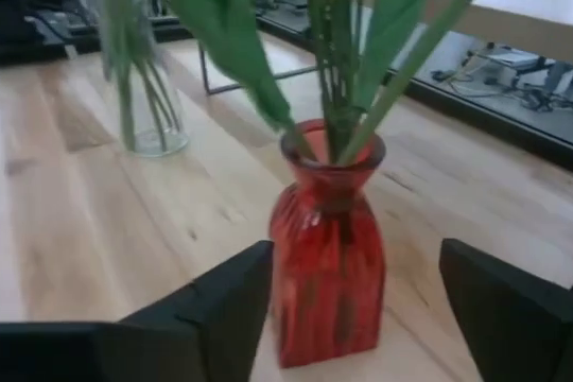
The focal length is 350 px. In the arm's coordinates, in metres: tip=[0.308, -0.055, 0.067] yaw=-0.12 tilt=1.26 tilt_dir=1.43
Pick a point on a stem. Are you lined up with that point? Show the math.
Stem: pixel (443, 24)
Spot straight below the gripper: (334, 376)
Offset right in the image ~ 0.012 m
Offset up in the image ~ 0.009 m
Image right, in the arm's axes = (cos(yaw), sin(yaw)) = (cos(-0.12), sin(-0.12)) = (0.993, -0.120)
Image up, in the arm's axes = (-sin(yaw), cos(yaw)) = (0.120, 0.993)
Move = offset right * image right + offset up * image up = 0.012 * (0.993, -0.120) + 0.009 * (0.120, 0.993) = (0.013, 0.007) m
Goal = tip + move = (0.308, -0.055) + (0.013, 0.007) = (0.321, -0.048) m
Distance to move = sqrt(0.013**2 + 0.007**2) = 0.015 m
Lined up (within 0.02 m)? 0.015 < 0.02, so yes
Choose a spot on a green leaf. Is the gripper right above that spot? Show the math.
Green leaf: pixel (395, 16)
Spot straight below the gripper: (334, 376)
Offset right in the image ~ 0.008 m
Offset up in the image ~ 0.048 m
Image right, in the arm's axes = (cos(yaw), sin(yaw)) = (cos(-0.12), sin(-0.12)) = (0.993, -0.120)
Image up, in the arm's axes = (-sin(yaw), cos(yaw)) = (0.120, 0.993)
Move = offset right * image right + offset up * image up = 0.008 * (0.993, -0.120) + 0.048 * (0.120, 0.993) = (0.014, 0.047) m
Goal = tip + move = (0.308, -0.055) + (0.014, 0.047) = (0.322, -0.008) m
Distance to move = sqrt(0.014**2 + 0.047**2) = 0.049 m
Lined up (within 0.02 m)? 0.049 >= 0.02, so no
